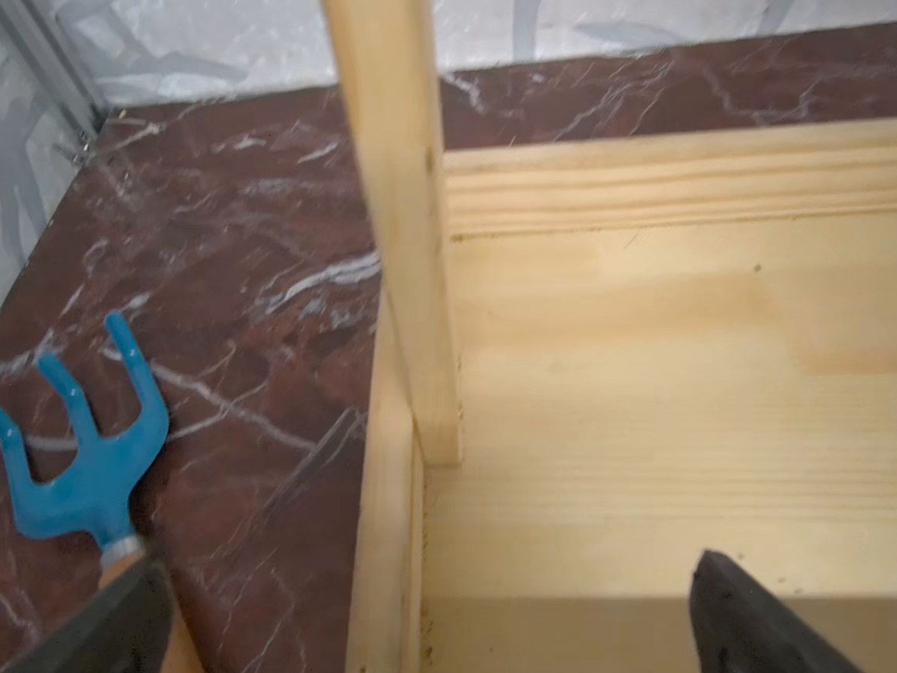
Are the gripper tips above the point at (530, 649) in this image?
Yes.
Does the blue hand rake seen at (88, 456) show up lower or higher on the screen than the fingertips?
Higher.
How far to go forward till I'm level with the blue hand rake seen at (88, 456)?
119 mm.
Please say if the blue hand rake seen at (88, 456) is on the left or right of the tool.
Left.
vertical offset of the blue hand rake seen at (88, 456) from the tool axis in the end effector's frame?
Down by 85 mm.
